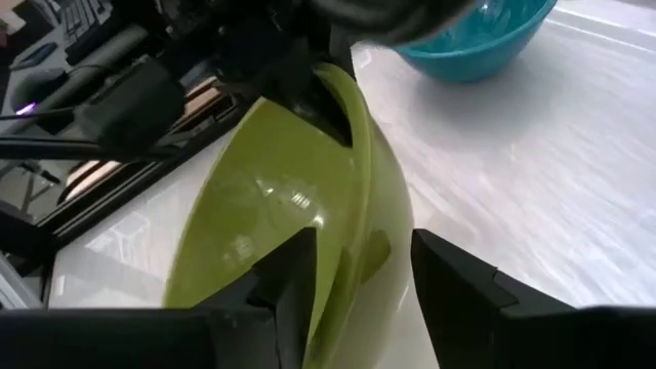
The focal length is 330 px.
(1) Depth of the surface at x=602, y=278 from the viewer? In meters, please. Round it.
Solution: 0.23 meters
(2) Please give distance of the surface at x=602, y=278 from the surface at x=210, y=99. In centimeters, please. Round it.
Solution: 50 centimeters
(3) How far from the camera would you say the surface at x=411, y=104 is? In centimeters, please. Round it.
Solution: 41 centimeters
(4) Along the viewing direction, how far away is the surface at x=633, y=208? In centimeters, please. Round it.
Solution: 25 centimeters
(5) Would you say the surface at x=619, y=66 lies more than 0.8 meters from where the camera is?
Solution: No
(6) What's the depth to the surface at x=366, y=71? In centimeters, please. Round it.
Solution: 49 centimeters
